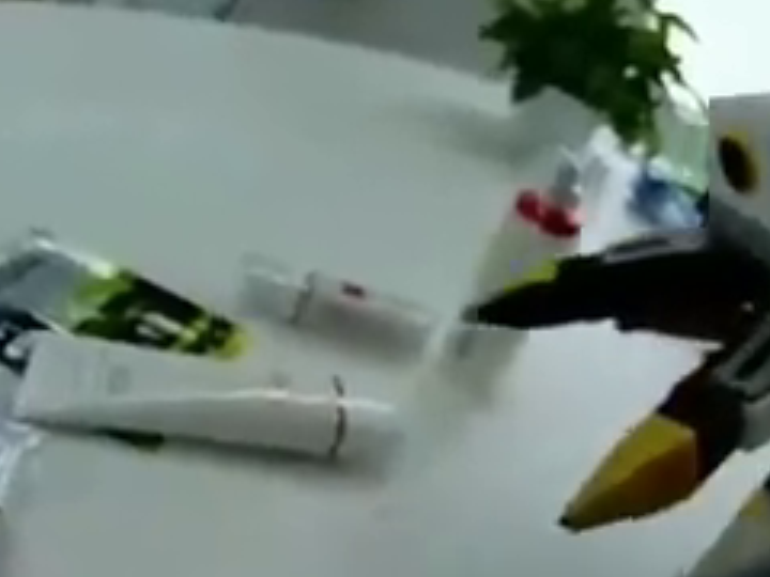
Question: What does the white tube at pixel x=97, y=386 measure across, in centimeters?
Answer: Around 4.0 centimeters.

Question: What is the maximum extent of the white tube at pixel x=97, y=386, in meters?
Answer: Around 0.187 meters.

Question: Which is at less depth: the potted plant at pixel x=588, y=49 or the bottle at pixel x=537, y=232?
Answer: The bottle.

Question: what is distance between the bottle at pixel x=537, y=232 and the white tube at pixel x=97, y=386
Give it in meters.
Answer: Around 0.255 meters.

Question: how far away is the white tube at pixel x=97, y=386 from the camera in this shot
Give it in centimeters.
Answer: Around 31.4 centimeters.

